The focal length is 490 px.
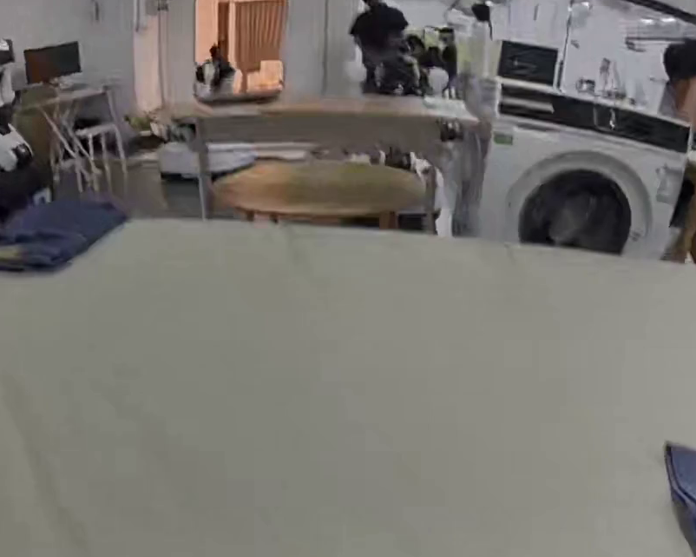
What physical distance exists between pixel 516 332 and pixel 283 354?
11.03 inches

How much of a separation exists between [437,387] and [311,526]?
202 millimetres

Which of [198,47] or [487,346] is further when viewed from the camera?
[198,47]

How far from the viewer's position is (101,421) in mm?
413

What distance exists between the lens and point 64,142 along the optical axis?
12.428ft

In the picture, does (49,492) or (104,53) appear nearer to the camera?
(49,492)

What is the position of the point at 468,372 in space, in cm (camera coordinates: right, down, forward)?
(12.4, 9.5, 49.3)

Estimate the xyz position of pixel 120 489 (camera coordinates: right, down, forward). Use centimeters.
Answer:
(-18.5, 15.4, 34.1)

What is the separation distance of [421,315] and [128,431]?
1.182ft

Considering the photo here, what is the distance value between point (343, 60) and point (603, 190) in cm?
508.0

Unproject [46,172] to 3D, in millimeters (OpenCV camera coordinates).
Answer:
(-2118, -844, 3122)

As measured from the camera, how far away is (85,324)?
0.572 meters

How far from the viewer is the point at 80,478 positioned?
34.8 cm

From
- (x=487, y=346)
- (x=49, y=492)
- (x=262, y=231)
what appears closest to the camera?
(x=49, y=492)

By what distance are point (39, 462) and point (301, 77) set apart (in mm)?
6069

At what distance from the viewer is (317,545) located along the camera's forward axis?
301mm

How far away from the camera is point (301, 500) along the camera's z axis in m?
0.338

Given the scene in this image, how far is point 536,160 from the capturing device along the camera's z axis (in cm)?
126.3

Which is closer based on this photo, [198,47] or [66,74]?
[66,74]

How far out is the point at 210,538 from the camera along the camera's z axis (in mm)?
304

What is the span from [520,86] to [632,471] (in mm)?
1099

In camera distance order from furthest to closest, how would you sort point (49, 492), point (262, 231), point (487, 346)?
1. point (262, 231)
2. point (487, 346)
3. point (49, 492)

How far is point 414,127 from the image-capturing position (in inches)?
54.61
